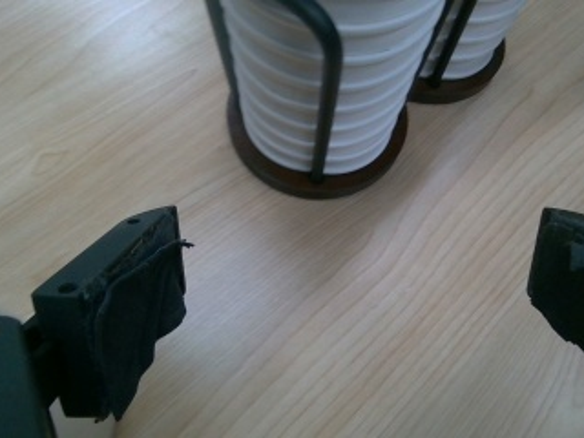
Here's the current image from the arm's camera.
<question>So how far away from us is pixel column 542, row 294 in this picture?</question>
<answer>0.084 meters</answer>
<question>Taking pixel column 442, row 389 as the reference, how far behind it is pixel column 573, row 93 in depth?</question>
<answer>0.071 meters</answer>
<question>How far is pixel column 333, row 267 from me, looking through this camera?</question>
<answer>0.208 meters</answer>
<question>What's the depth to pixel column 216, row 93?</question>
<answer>0.251 meters</answer>
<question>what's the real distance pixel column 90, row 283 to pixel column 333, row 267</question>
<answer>0.153 meters</answer>
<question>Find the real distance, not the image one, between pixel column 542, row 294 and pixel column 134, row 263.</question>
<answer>0.086 meters</answer>
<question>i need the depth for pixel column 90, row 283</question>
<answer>0.067 meters</answer>
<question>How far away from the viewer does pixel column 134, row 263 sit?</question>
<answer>0.078 meters</answer>
